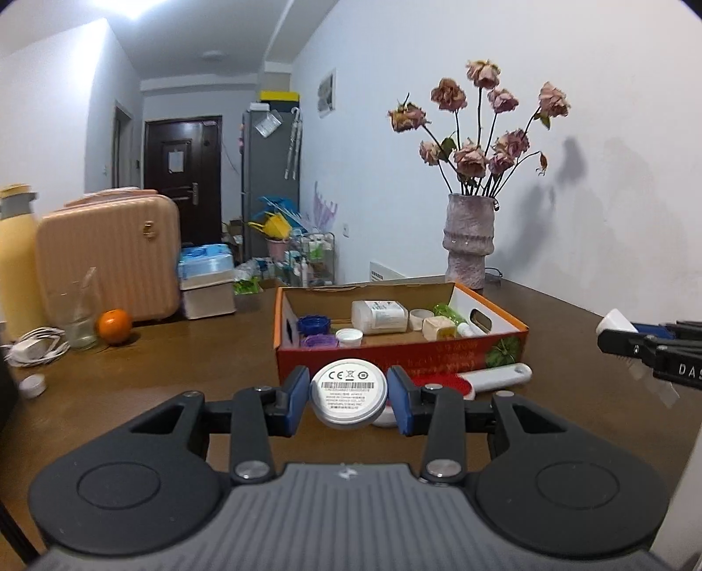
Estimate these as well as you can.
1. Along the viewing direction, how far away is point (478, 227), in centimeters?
I'd estimate 73.9cm.
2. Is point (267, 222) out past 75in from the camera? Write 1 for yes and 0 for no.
1
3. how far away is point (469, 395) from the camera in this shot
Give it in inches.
13.0in from the camera.
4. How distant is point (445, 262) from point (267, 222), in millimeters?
1947mm
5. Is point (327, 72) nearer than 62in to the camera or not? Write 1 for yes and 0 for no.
0
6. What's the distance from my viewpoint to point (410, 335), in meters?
Depth: 0.531m.
